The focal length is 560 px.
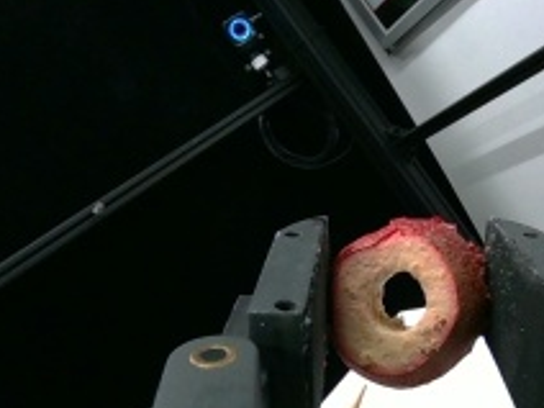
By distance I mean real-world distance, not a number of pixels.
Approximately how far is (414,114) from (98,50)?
98.1 centimetres

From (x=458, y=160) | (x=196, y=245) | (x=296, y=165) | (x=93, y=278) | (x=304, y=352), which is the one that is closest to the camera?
(x=304, y=352)

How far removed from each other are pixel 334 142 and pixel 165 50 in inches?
20.37

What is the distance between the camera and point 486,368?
411 millimetres

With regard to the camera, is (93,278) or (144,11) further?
(144,11)

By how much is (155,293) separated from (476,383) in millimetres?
1027

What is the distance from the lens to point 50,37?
136.2 centimetres

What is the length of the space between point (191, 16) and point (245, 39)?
0.154 m

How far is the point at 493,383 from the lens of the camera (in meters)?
0.384

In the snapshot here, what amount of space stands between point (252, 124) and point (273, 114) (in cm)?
7.5

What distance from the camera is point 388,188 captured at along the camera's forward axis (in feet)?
5.410

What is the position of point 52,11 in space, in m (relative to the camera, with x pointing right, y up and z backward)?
(-0.487, 0.434, -1.377)

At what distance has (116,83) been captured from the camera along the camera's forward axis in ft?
4.612

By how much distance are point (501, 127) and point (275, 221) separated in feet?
2.535

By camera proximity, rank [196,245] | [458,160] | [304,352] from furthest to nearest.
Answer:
1. [458,160]
2. [196,245]
3. [304,352]

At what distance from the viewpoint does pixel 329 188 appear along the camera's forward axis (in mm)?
1614

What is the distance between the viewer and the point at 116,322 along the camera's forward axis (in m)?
1.289

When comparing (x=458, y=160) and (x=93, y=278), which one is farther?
(x=458, y=160)

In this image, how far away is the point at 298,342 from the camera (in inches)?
2.85

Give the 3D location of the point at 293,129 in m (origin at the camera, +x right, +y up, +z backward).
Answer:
(0.067, 0.210, -1.608)

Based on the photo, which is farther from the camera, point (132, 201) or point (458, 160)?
point (458, 160)

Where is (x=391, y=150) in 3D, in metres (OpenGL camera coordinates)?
(0.345, 0.156, -1.585)

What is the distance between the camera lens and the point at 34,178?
1.279 metres
